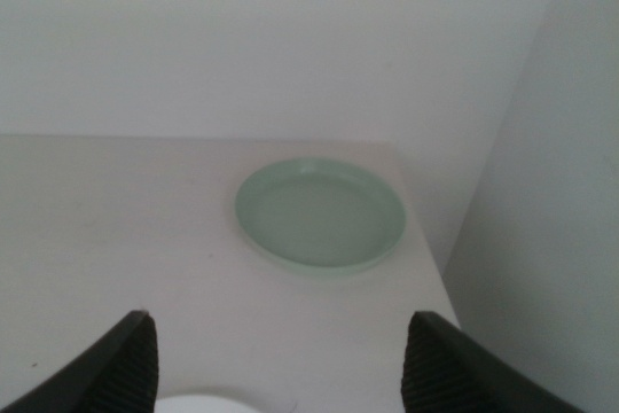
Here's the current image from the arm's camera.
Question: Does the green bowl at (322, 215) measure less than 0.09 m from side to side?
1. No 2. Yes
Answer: 1

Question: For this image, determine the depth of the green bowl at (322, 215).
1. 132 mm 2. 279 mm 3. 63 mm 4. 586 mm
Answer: 4

